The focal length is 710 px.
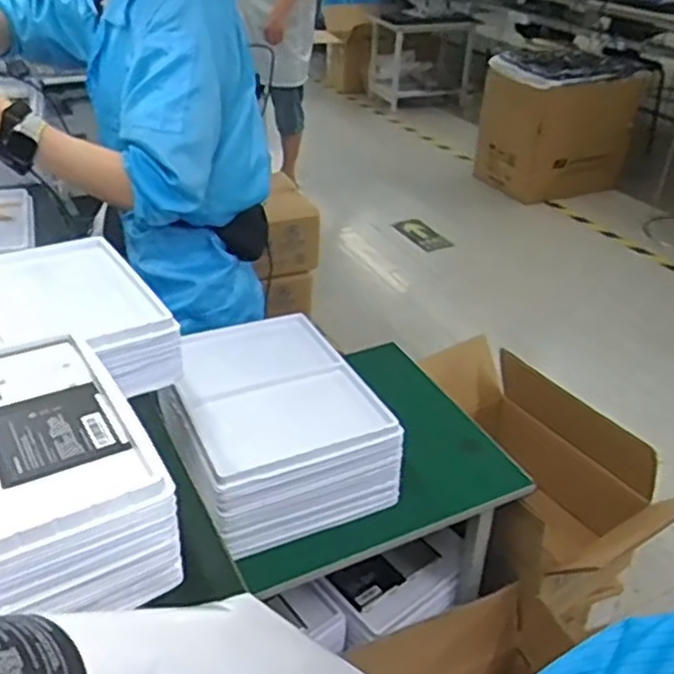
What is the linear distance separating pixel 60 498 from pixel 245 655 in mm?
164

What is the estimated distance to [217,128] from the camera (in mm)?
1001

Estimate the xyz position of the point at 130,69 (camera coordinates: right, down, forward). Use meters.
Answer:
(-0.283, -0.368, 0.982)

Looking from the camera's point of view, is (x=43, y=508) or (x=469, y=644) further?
(x=469, y=644)

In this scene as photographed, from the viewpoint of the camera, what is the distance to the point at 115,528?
490mm

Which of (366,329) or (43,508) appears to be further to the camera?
(366,329)

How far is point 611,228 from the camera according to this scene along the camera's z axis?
270.5 centimetres

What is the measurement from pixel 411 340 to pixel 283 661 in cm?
152.0

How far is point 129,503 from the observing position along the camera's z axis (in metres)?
0.487

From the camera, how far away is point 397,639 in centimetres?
101.1

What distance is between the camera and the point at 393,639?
39.71 inches

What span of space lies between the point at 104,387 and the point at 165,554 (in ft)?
0.486

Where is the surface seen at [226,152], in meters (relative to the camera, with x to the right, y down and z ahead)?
(-0.163, -0.271, 1.050)

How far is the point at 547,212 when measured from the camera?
2.820 m

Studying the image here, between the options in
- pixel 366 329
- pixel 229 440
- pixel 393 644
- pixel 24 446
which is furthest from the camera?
pixel 366 329

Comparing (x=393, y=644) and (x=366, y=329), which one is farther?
(x=366, y=329)

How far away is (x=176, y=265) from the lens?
117.0 centimetres

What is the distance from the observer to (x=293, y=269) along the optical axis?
1.730 meters

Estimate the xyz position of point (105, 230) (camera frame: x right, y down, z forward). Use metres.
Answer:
(-0.379, -0.174, 1.164)

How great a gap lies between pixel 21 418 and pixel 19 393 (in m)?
0.034

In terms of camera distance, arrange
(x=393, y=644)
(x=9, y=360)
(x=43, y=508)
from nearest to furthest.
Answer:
(x=43, y=508) < (x=9, y=360) < (x=393, y=644)

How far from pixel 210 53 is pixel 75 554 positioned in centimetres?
71.2

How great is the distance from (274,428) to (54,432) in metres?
0.378
